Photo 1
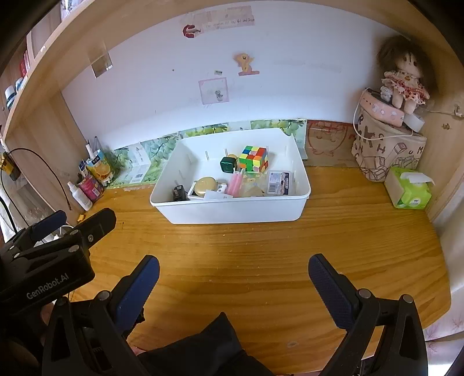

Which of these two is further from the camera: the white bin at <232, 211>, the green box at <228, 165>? the green box
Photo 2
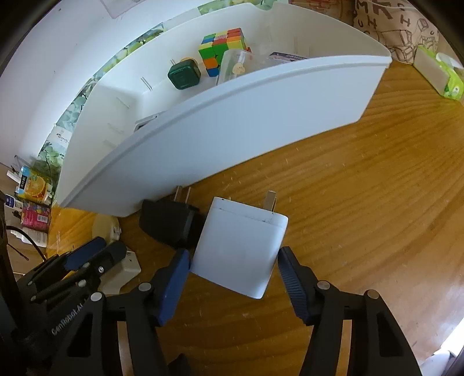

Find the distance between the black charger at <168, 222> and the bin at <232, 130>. 8.6 cm
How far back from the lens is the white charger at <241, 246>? 10.9 cm
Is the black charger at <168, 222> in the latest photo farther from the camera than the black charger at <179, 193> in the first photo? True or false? false
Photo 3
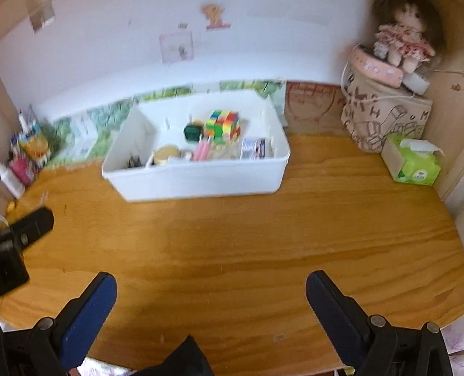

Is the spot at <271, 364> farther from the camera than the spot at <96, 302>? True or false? true
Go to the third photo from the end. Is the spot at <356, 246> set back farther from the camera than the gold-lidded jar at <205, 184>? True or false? false
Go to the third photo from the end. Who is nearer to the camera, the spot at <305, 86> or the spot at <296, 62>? the spot at <296, 62>
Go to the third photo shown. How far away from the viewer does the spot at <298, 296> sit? 28.1 cm
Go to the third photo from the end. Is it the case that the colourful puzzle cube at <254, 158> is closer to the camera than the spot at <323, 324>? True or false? false
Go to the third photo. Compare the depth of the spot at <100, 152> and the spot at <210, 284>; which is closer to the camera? the spot at <210, 284>
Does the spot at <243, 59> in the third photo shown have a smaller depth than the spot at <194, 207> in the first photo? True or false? false
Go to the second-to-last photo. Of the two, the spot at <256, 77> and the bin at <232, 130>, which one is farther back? the bin at <232, 130>
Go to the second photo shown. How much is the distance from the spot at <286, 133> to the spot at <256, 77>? 6.5 cm
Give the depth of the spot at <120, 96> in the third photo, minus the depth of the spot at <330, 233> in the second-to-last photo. 37.5 cm
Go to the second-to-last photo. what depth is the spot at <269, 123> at 11.2 cm
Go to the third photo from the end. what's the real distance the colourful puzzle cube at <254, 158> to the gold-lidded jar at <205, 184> 13.2 cm
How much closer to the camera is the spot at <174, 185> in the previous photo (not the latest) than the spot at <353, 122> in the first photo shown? 24.7 cm
